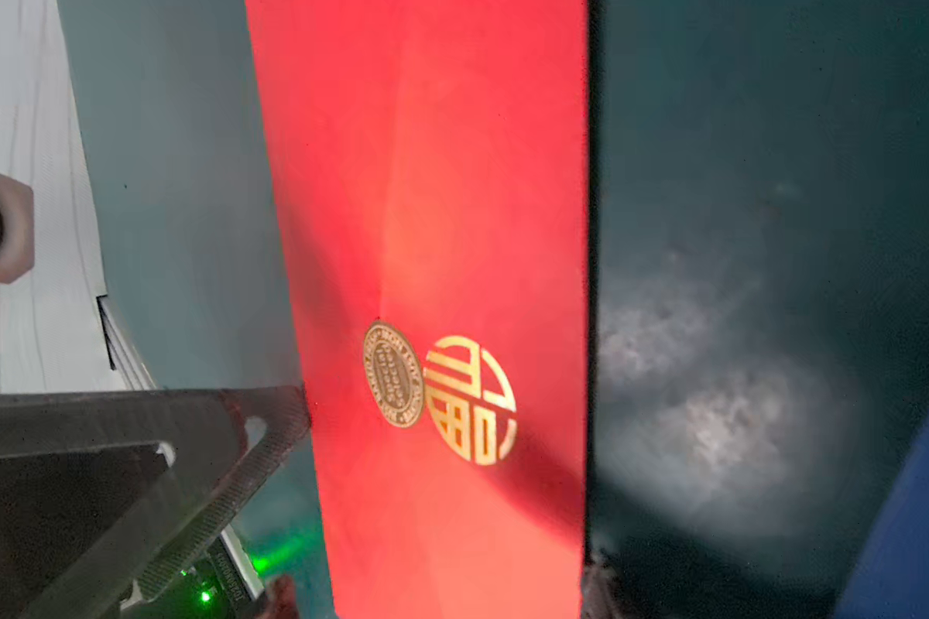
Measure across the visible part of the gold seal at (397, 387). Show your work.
Actual span ≈ 2.6 cm
Opposite edges: (378, 321), (409, 427)
Span in pixels = √((409 - 378)² + (427 - 321)²) = 110 px
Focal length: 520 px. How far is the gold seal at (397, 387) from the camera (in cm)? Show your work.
Depth = focal length · actual span / span in pixels = 520 · 2.6 / 110 = 12.3 cm
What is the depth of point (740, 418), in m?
0.07
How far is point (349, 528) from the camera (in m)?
0.17
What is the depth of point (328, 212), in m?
0.14
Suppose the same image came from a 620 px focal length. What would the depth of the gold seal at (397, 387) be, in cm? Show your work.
Depth = focal length · actual span / span in pixels = 620 · 2.6 / 110 = 14.7 cm
